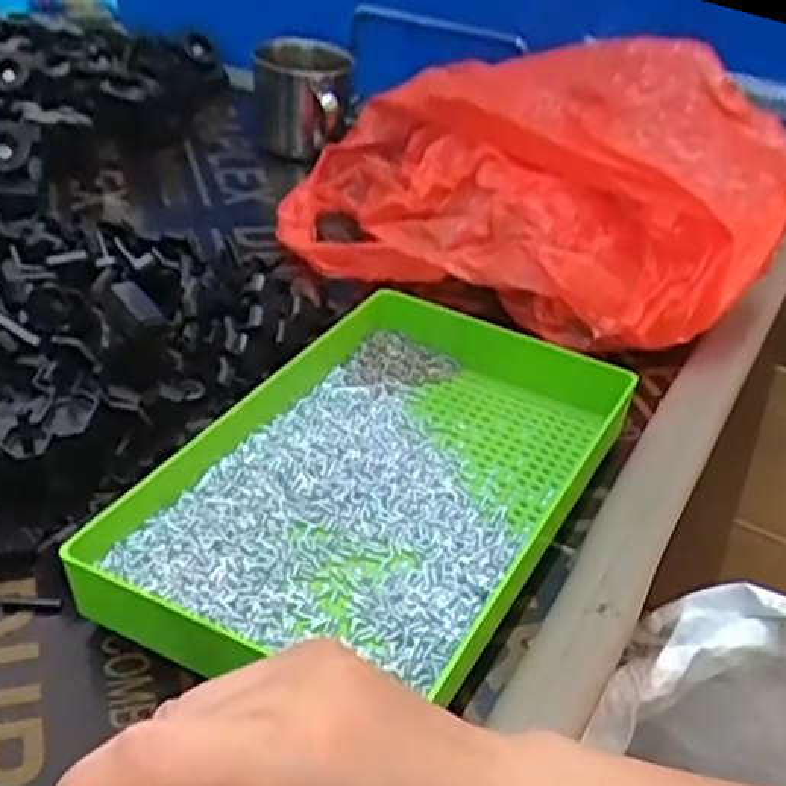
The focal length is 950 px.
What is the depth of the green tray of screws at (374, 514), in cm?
42.0
